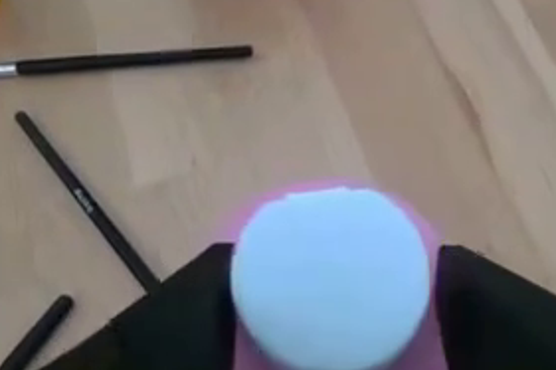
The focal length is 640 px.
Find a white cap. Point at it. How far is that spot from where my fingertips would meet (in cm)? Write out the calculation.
Where the fingertips would meet: at (346, 273), depth ~ 10.9 cm
White cap: at (329, 270), depth ~ 9.2 cm
Ahead = object depth - fingertip depth = 9.2 - 10.9 = -1.7 cm
Right of the fingertips ~ -0.4 cm
Down from the fingertips ~ -0.3 cm
Straight-line distance = sqrt(ahead**2 + right**2 + down**2) = sqrt((-1.7)**2 + (-0.4)**2 + (-0.3)**2) = 1.8 cm
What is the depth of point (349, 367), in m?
0.087
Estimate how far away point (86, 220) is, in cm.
26.2
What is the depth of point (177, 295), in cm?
8.3
